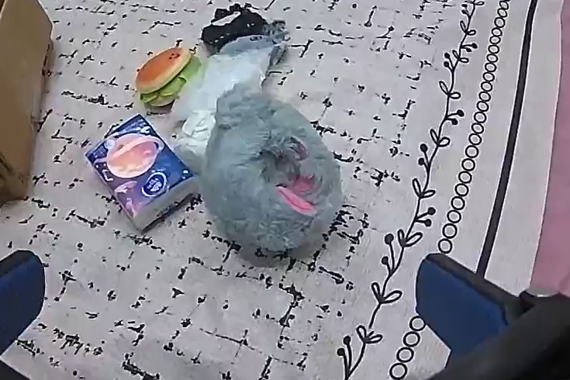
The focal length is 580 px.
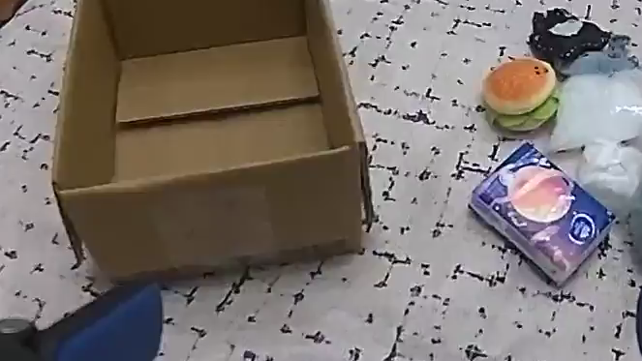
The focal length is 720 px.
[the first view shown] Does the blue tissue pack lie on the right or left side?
left
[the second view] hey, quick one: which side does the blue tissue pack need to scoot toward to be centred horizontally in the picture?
left
